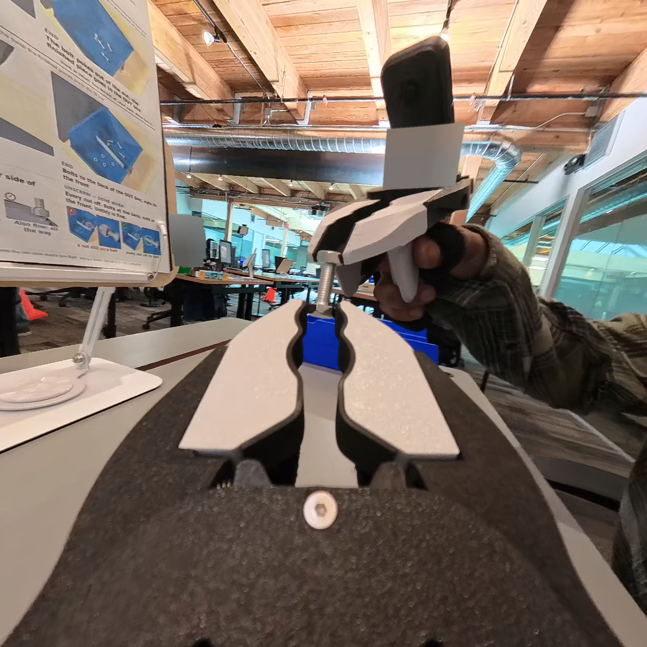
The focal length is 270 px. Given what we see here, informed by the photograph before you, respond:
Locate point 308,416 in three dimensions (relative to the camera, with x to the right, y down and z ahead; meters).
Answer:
(-0.021, 0.131, 0.384)

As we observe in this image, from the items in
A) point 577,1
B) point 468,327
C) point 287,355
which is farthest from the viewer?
point 577,1

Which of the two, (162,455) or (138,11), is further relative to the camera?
(138,11)

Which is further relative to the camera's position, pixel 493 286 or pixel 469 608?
pixel 493 286

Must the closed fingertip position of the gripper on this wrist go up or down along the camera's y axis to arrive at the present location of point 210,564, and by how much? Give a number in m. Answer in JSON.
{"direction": "down", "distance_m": 0.048}

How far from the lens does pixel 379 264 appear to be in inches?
8.29

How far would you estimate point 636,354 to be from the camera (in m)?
0.256

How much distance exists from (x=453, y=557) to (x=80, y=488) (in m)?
0.293

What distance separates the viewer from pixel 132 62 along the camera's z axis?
1.177ft

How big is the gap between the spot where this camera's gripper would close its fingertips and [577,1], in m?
3.891

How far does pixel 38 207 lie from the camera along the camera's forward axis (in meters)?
0.266

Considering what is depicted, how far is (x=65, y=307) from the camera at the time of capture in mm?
3275

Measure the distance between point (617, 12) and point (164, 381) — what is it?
4162 mm

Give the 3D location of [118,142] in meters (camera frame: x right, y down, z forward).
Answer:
(-0.258, -0.228, 0.342)

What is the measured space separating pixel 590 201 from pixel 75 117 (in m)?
4.918

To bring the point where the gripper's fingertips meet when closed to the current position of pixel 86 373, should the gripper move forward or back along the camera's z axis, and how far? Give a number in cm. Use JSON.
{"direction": "forward", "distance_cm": 24.6}

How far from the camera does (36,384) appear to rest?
1.084ft

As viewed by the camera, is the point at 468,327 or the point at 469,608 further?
the point at 468,327

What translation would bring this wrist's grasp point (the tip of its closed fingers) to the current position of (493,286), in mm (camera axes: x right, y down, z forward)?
(145, -22, 86)

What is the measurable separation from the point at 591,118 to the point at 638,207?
3.737ft

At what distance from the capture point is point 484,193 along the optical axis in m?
4.201

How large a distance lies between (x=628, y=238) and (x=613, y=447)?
231.5 cm

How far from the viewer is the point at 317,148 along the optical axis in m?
3.866

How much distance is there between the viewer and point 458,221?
3.810 metres

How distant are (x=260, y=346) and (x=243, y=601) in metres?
0.065

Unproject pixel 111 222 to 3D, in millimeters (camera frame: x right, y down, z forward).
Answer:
(-263, -125, 337)

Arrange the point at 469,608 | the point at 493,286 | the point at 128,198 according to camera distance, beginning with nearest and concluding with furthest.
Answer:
the point at 469,608
the point at 493,286
the point at 128,198
